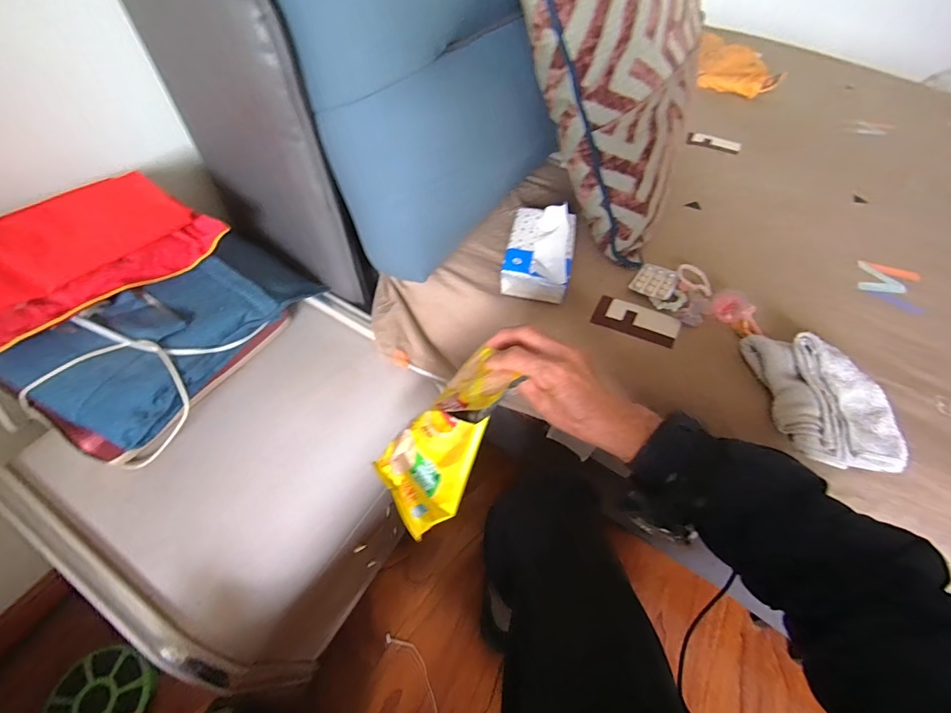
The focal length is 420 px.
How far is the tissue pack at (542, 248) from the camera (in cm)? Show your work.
Opposite edges: (552, 205), (551, 303)
Real size ≈ 14.4 cm
Size in pixels = √((552 − 551)² + (303 − 205)²) = 98 px
Depth = focal length × real size / size in pixels = 420 × 14.4 / 98 = 61.7 cm
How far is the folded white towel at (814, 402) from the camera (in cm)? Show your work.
Opposite edges: (740, 340), (905, 469)
Real size ≈ 25.9 cm
Size in pixels = √((905 − 740)² + (469 − 340)²) = 209 px
Depth = focal length × real size / size in pixels = 420 × 25.9 / 209 = 52.0 cm
